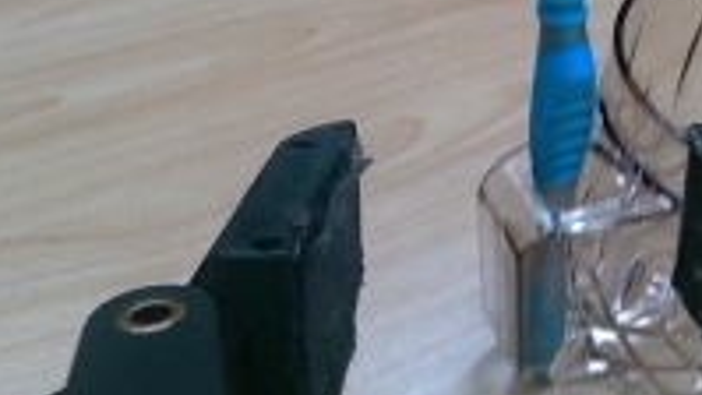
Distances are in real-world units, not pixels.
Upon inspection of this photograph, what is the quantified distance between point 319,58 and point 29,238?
119mm

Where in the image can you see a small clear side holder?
(530,262)

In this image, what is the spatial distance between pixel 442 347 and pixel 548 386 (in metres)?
0.032

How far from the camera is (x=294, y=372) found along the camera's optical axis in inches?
2.99

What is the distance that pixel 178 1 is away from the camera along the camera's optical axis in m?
0.322

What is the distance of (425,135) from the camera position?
0.897 ft

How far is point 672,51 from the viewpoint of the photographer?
7.29 inches

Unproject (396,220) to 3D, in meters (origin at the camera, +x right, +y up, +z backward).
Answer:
(0.016, -0.007, -0.252)

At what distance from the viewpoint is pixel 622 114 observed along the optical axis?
15.0 centimetres

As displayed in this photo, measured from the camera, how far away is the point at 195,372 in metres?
0.062

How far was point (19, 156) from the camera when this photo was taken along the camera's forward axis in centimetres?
27.3

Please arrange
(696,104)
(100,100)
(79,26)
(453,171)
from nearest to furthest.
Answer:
(696,104) → (453,171) → (100,100) → (79,26)

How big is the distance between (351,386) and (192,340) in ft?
0.521

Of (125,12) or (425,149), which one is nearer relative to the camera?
(425,149)

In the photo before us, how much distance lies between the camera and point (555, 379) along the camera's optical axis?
0.216 m

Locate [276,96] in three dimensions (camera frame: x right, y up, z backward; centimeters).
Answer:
(-2.6, 3.8, -28.7)

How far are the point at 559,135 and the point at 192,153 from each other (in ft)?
0.530

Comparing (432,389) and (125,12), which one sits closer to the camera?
(432,389)

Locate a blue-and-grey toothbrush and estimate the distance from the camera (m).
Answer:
(555, 54), 0.130 m
